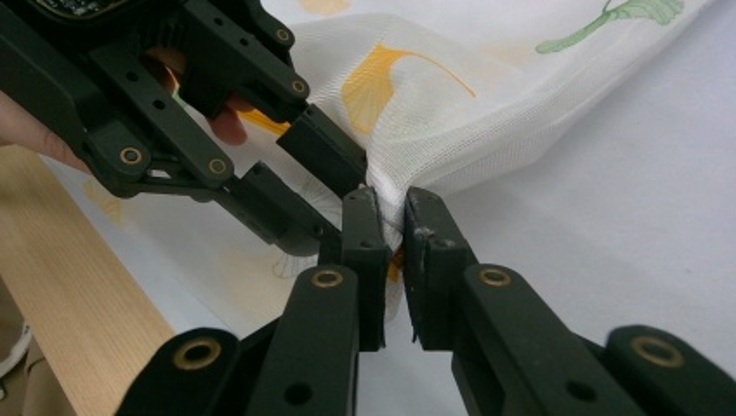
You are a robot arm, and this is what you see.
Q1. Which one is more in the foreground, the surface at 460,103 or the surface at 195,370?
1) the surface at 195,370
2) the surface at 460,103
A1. 1

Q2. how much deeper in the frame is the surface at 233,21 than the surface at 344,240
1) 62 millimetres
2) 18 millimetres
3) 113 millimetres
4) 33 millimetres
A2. 1

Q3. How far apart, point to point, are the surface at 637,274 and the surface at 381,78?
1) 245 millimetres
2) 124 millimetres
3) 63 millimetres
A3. 2

